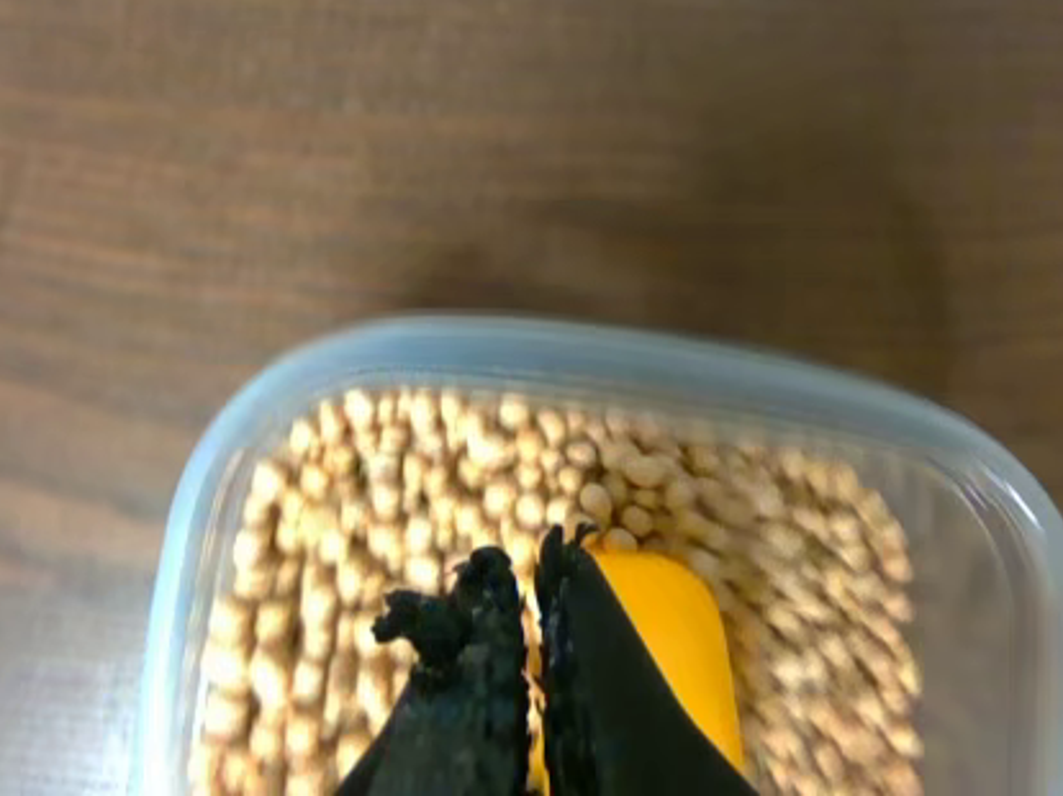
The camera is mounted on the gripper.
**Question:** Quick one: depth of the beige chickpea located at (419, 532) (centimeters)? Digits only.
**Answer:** 15.4

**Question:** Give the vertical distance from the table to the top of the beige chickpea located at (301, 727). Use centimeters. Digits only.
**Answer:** 6.7

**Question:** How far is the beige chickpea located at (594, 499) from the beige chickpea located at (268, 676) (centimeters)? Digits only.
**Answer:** 6.7

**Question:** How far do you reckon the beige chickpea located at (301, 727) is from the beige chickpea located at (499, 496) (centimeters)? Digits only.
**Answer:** 5.3

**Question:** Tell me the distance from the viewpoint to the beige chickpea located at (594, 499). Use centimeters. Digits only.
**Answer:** 16.2

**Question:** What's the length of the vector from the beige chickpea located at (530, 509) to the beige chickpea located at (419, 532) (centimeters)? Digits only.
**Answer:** 2.1

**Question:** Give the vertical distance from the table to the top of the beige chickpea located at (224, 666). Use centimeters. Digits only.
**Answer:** 7.0

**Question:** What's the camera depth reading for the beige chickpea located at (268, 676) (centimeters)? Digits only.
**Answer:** 14.5

